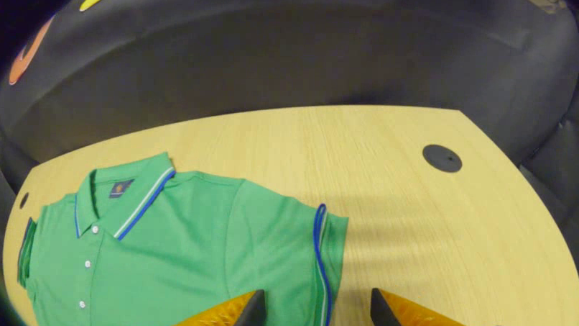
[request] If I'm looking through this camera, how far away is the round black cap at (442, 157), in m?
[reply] 0.236
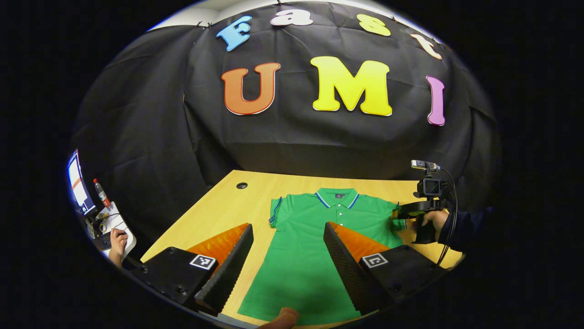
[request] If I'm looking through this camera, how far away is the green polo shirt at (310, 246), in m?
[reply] 0.334
